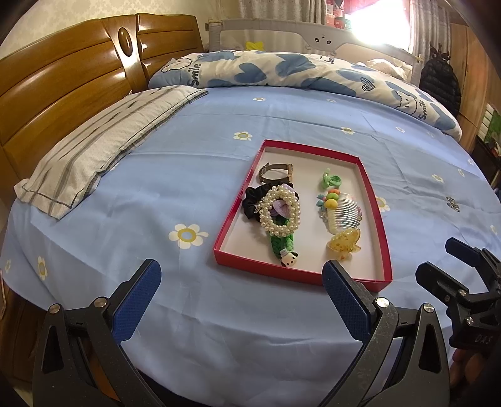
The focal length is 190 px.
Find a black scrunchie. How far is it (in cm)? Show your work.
Location: (254, 195)
Opposite edges: (248, 218), (259, 185)
Size in the image = √((259 − 248)² + (218 − 185)²) = 35 px
True size ≈ 5.1 cm
Depth = focal length × true size ÷ size in the image = 190 × 5.1 ÷ 35 = 27.7 cm
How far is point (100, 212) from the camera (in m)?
0.284
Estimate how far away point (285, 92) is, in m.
0.737
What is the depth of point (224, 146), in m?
0.420
